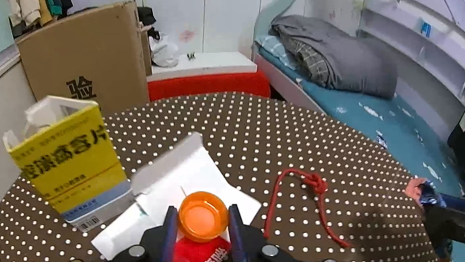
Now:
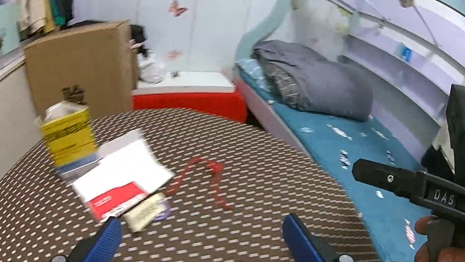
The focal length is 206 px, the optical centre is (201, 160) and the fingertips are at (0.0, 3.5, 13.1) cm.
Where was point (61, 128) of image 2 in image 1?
[56, 148]
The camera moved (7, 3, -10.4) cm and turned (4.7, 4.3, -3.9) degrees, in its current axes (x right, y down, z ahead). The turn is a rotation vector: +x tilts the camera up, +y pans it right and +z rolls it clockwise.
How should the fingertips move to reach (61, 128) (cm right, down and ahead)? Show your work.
In image 1: (56, 148)
Lens distortion: too large to triangulate
Depth by eye: about 18.2 cm
Right of the camera: about -15.0 cm
Down from the camera: about -3.4 cm
From the fingertips = (right, down, depth) - fingertips = (-15.0, -3.4, 18.2) - (0.0, 3.5, 13.1) = (-15.0, -6.9, 5.1) cm
Would the fingertips close on that exact spot? no
